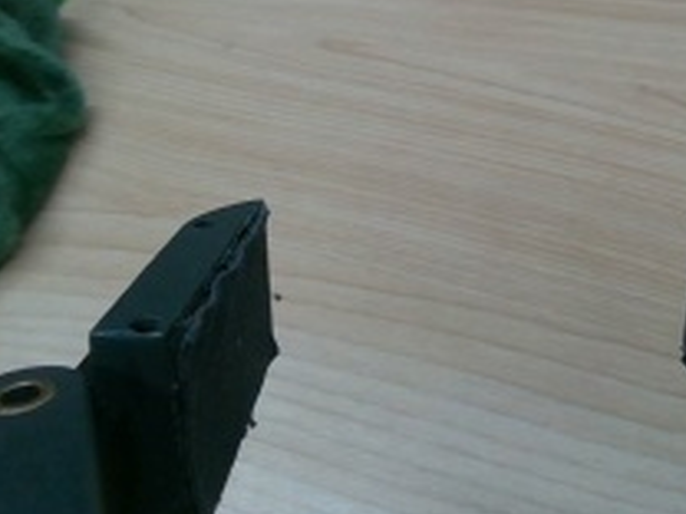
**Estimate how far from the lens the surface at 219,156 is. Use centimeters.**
23.6 centimeters

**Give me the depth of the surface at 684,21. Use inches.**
9.5 inches

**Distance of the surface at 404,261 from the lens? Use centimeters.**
19.7 centimeters

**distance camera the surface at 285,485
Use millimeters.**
165 millimeters

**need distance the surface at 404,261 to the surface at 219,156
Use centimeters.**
7.6 centimeters

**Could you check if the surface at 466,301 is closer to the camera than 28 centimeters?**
yes

